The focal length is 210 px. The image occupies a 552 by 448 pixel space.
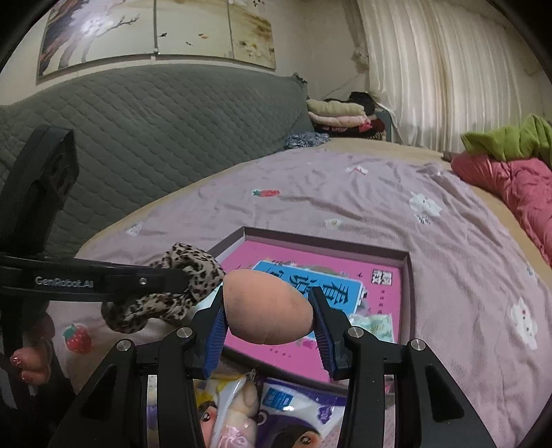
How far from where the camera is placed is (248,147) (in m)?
1.05

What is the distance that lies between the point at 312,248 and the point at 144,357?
31.6cm

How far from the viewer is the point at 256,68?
50.45 inches

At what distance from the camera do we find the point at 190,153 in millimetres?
766

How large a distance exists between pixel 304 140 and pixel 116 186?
1157 mm

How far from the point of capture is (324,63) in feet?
6.52

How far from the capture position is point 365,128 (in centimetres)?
152.5

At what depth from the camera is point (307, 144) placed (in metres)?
1.30

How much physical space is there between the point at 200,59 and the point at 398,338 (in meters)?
1.45

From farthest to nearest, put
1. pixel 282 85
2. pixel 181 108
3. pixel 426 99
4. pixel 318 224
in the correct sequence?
pixel 426 99, pixel 282 85, pixel 181 108, pixel 318 224

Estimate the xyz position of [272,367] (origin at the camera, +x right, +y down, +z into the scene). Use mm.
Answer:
(0, 111, 156)

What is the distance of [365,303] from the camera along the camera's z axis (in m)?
0.24

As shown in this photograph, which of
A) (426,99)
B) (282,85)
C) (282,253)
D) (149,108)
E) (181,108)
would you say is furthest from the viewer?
(426,99)

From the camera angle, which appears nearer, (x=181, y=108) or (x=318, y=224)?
(x=318, y=224)

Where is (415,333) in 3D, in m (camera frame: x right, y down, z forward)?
(0.140, 0.095, 0.157)

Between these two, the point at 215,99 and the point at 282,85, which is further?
the point at 282,85

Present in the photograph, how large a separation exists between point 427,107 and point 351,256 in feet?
8.64

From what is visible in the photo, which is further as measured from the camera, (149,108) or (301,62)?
(301,62)

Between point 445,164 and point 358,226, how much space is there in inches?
36.96

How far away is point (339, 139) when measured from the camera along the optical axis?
152.1 cm

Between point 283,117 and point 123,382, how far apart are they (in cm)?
150.9

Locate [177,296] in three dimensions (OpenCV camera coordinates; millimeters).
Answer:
(-71, 45, 144)

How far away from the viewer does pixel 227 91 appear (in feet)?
2.88
